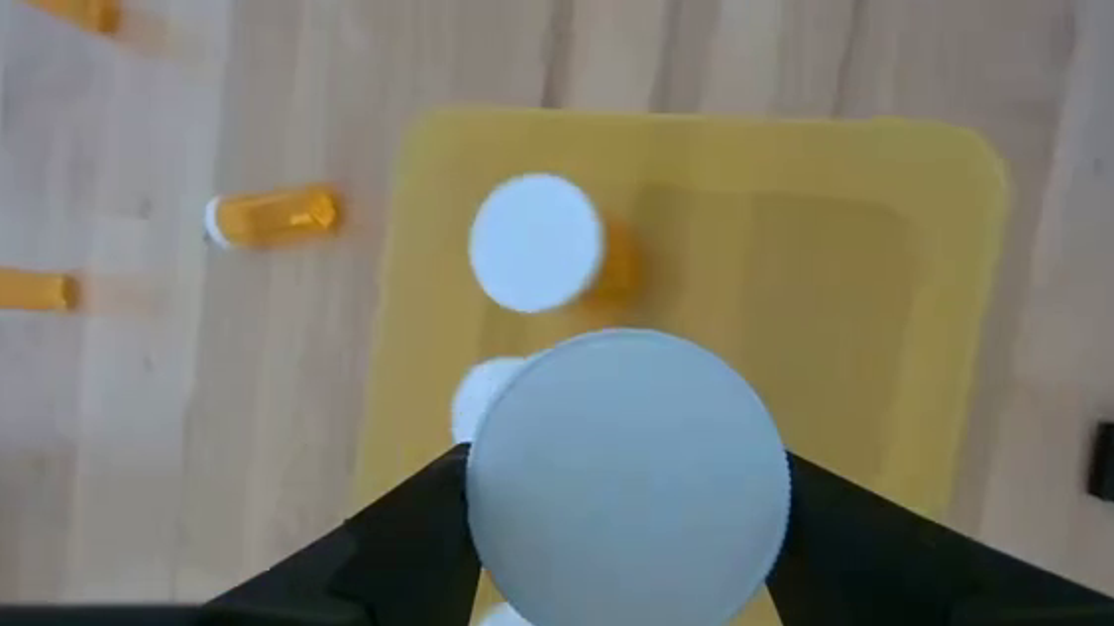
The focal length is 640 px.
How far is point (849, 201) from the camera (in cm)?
23.3
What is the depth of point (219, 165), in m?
0.34
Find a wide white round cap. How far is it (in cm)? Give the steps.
Pixel: (627, 462)
Opposite edges: (468, 492), (787, 492)
Size in pixels = 787 - 468 = 319 px
Real size ≈ 4.4 cm
Distance from the camera = focal length × real size / size in pixels = 640 × 4.4 / 319 = 8.8 cm
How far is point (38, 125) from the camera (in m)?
0.39
